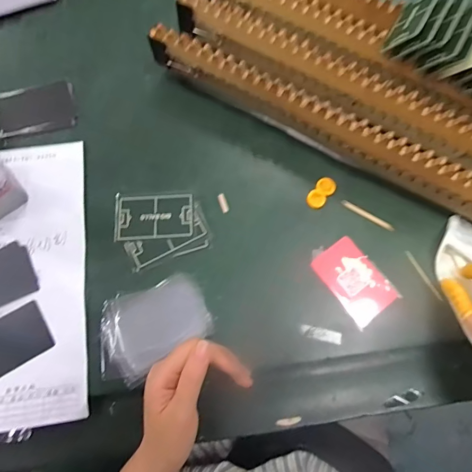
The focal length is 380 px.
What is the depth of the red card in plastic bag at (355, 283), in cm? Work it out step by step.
Endpoints: (314, 251), (371, 321)
True size ≈ 9.9 cm
Size in the image = √((371 - 314)² + (321 - 251)²) = 90 px
Depth = focal length · true size / size in the image = 380 · 9.9 / 90 = 41.8 cm
